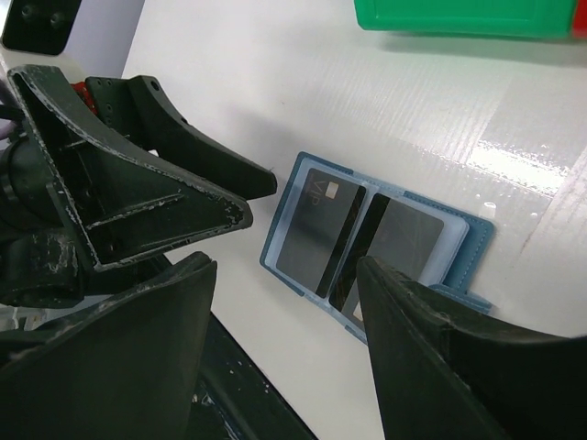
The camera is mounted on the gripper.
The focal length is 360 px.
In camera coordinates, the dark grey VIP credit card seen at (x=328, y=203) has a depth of 266 millimeters.
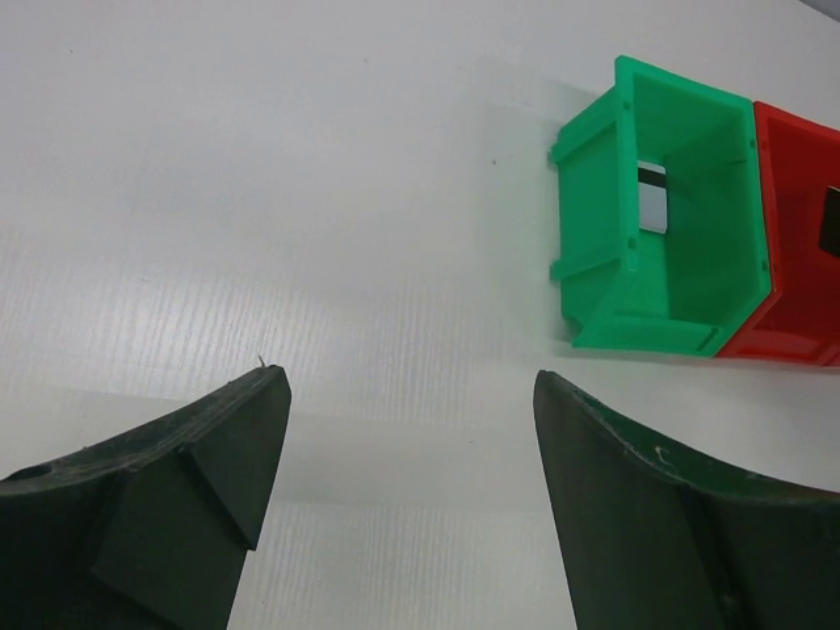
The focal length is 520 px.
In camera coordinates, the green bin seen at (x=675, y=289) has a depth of 393 millimeters.
